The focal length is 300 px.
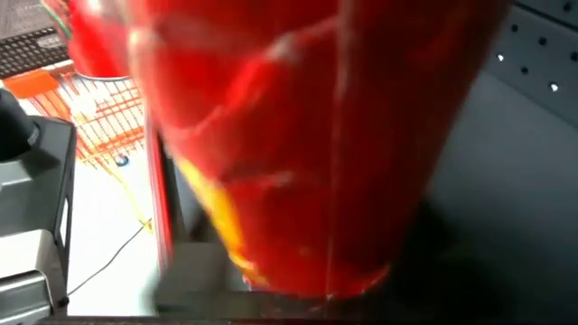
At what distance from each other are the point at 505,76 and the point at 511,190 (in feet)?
0.39

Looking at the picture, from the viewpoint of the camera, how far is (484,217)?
19.5 cm

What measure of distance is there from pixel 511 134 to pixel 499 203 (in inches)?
2.72

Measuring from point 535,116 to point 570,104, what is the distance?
0.02 meters

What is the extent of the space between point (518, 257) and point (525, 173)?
0.07m

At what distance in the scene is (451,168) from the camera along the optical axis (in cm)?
22.1

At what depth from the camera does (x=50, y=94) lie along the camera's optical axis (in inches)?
23.91

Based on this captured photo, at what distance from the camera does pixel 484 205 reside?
200 millimetres

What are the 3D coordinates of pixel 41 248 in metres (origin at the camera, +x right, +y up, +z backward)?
(-0.256, -0.089, -0.303)

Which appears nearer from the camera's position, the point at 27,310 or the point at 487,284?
the point at 487,284

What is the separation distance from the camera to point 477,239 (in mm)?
187

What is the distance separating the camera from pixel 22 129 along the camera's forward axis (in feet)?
1.24

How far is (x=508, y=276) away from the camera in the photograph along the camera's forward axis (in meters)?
0.17

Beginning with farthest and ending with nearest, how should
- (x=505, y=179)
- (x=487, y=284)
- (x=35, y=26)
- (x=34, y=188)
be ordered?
(x=35, y=26), (x=34, y=188), (x=505, y=179), (x=487, y=284)

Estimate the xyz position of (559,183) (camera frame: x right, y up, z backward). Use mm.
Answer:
(189, -14, -203)

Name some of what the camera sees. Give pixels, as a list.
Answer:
- orange wire cart (99, 126)

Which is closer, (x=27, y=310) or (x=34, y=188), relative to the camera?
(x=27, y=310)

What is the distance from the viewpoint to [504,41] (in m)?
0.26
